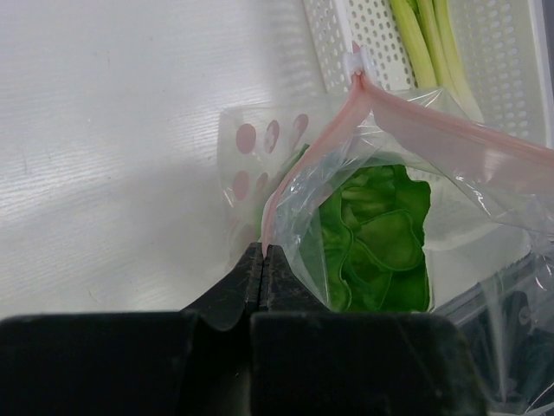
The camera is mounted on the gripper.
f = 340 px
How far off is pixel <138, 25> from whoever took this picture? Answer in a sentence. Pixel <138, 25> has a depth from the camera of 284 millimeters.
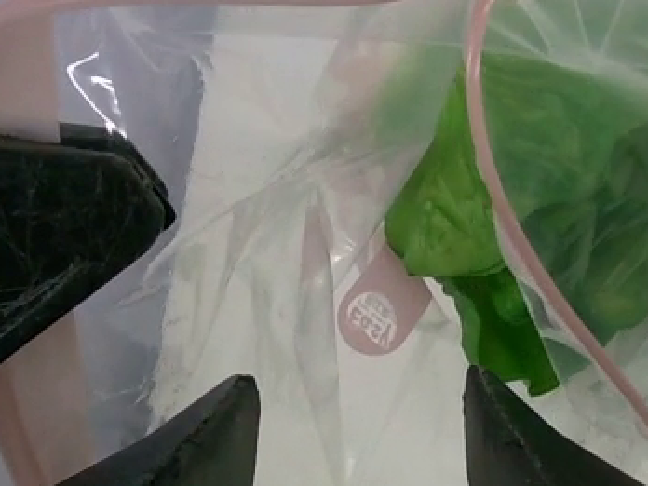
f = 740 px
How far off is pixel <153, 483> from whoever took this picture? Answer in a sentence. Pixel <153, 483> has a depth from the camera of 90 millimeters.
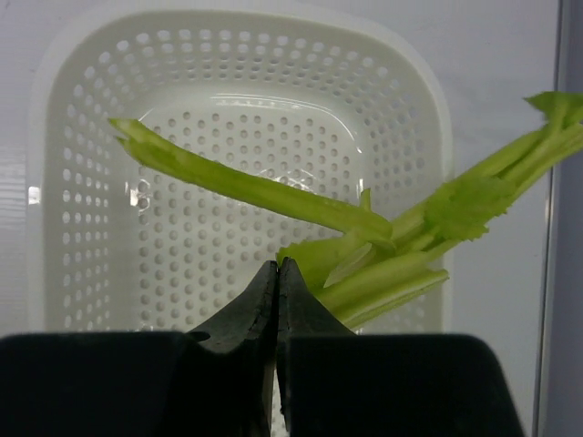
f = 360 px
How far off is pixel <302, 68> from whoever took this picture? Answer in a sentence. Pixel <302, 68> has a depth from the camera of 251 millimeters.
